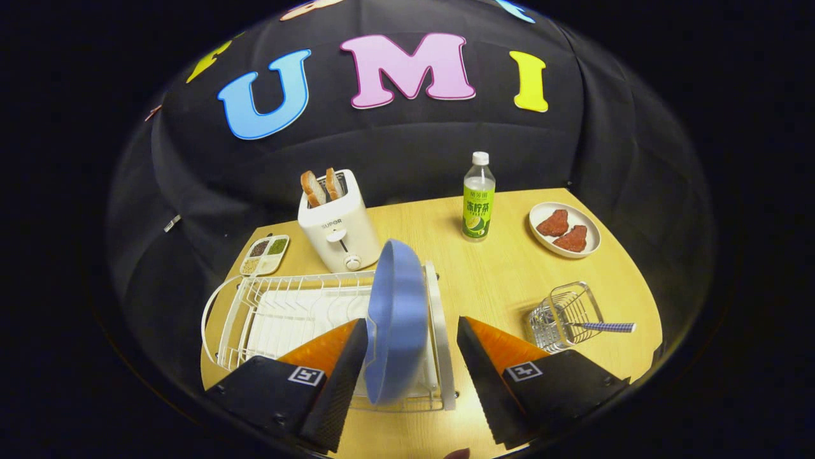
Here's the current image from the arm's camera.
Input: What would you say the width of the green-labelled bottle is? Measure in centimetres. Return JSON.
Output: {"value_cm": 5.8}
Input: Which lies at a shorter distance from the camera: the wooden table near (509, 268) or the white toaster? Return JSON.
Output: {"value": "white toaster"}
